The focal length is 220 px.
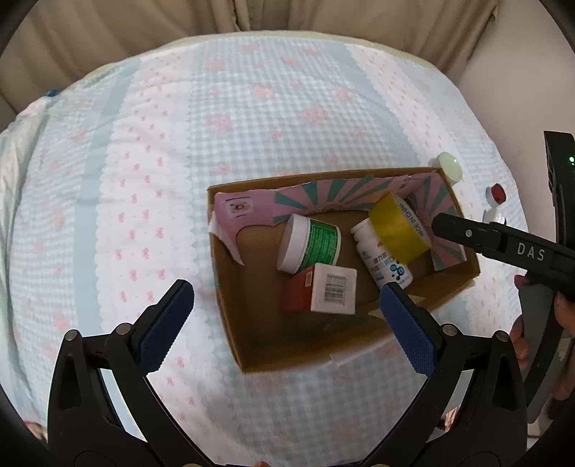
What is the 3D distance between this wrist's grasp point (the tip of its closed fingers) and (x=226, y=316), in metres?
0.074

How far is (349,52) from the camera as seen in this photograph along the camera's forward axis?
0.479 m

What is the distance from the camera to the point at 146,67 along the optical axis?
38.3 cm

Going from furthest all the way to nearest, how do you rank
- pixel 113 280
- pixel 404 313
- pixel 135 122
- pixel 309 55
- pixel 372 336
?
pixel 309 55 > pixel 135 122 > pixel 113 280 > pixel 372 336 > pixel 404 313

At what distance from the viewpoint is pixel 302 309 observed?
0.598 feet

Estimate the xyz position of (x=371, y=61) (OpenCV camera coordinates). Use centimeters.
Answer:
(24.2, -45.9, 48.2)

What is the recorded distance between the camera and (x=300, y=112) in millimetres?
371

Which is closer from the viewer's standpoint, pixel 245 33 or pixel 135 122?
pixel 135 122

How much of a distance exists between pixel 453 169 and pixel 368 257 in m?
0.279

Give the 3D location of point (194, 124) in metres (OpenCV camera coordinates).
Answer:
(-0.162, -0.168, 0.336)

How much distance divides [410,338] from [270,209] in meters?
0.199

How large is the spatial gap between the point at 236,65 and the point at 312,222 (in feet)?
1.362

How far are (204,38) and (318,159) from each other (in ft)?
1.718

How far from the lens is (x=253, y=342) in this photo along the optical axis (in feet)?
0.703

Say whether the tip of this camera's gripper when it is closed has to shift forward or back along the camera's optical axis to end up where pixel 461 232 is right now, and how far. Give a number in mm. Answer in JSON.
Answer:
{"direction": "back", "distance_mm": 19}

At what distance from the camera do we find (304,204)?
0.861 ft

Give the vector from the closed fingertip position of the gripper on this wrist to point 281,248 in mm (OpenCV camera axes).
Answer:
(-7, -3, 125)

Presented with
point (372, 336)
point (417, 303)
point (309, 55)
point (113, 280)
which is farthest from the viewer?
point (309, 55)

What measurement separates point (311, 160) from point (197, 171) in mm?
178

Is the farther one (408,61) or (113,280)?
(408,61)

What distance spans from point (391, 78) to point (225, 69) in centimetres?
43.5

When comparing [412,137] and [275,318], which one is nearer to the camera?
[275,318]

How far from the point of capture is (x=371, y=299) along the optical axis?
0.900ft

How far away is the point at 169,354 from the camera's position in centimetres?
21.7

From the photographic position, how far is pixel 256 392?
21.6cm

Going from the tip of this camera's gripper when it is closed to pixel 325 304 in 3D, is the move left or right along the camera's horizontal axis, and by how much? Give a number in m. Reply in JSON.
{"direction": "right", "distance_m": 0.031}

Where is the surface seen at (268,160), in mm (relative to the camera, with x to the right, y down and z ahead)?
(-30, -93, 329)
